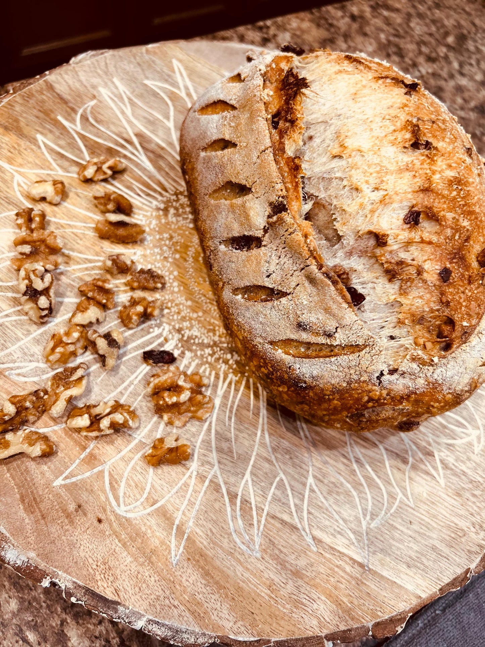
viewer distance to the scattered walnut located at [102, 418] (cm): 32.3
the surface at [114, 293] distance from lens (cm): 35.7
the surface at [165, 111] depth beyond the surface at [342, 369] (cm): 9.6
